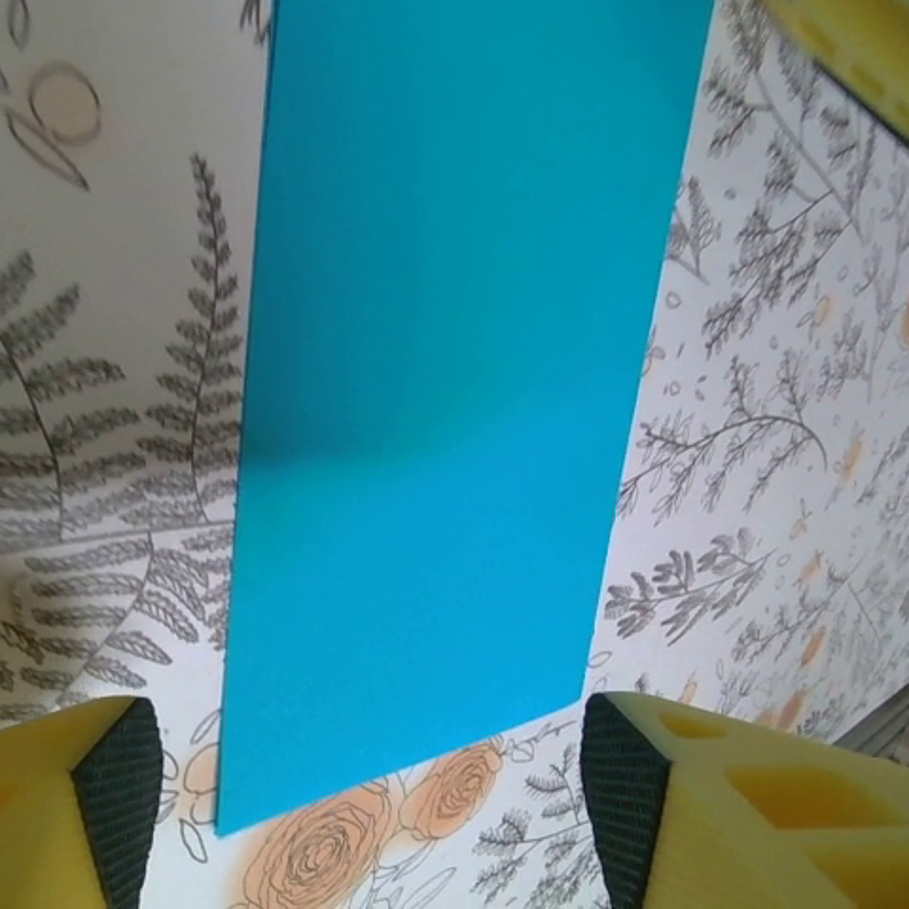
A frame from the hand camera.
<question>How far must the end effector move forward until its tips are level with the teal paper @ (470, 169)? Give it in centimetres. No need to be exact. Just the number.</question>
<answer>5</answer>
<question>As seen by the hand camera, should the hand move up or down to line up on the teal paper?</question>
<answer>up</answer>
